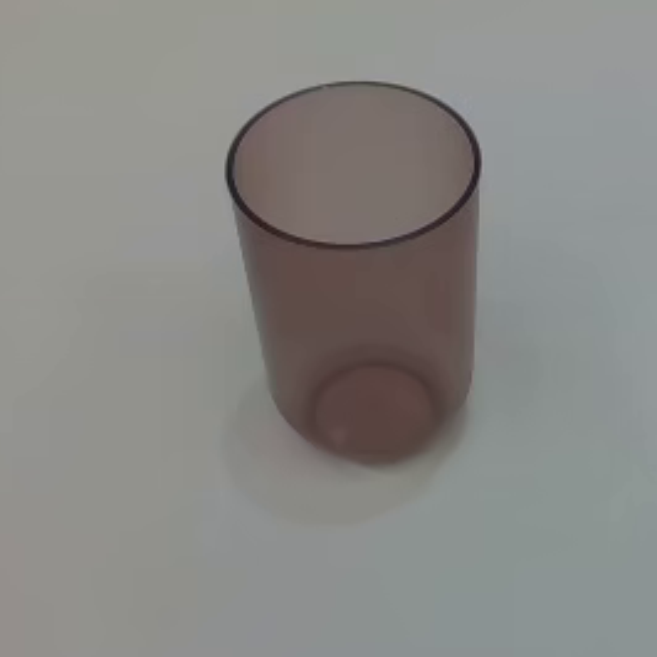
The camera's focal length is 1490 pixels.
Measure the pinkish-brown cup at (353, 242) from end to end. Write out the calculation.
Actual size ~ 11.3 cm
Opposite edges: (353, 82), (353, 458)
Apparent size = 458 - 82 = 376 px
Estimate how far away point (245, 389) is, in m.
0.495
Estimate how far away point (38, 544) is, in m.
0.453
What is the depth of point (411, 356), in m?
0.442
